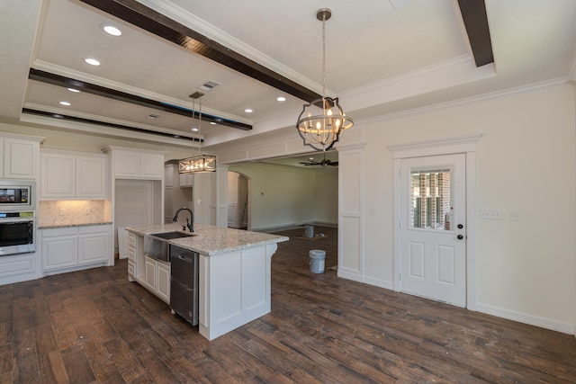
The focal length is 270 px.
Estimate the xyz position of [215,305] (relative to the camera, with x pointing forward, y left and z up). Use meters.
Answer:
(2.79, 0.75, -1.18)

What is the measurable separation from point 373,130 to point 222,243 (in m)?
2.93

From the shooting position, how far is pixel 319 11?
220 centimetres

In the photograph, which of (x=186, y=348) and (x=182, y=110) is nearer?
(x=186, y=348)

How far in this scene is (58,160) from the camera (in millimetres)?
5121

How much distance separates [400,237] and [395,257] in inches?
12.4

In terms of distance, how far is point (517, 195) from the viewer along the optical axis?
10.4ft

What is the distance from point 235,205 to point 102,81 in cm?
853

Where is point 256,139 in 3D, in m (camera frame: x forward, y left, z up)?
(6.07, 0.70, 1.18)

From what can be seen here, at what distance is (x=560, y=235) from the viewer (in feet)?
9.66

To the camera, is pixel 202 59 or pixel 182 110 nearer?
pixel 202 59

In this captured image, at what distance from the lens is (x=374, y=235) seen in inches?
171

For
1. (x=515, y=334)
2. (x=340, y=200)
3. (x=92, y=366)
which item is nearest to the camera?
(x=92, y=366)

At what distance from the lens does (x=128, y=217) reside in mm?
6660

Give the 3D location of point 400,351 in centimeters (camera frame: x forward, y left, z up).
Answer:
(256, -108, -152)

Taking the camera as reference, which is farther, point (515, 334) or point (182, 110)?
point (182, 110)

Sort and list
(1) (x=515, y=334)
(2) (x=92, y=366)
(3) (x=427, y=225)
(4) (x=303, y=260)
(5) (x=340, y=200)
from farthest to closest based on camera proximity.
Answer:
1. (4) (x=303, y=260)
2. (5) (x=340, y=200)
3. (3) (x=427, y=225)
4. (1) (x=515, y=334)
5. (2) (x=92, y=366)

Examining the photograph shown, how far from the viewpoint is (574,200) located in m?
2.87

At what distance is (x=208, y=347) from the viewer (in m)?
2.62

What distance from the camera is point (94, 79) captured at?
3.45 metres

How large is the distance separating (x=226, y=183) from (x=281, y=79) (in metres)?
5.26

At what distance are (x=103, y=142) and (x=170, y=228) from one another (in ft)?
10.7

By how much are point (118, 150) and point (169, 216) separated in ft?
12.9
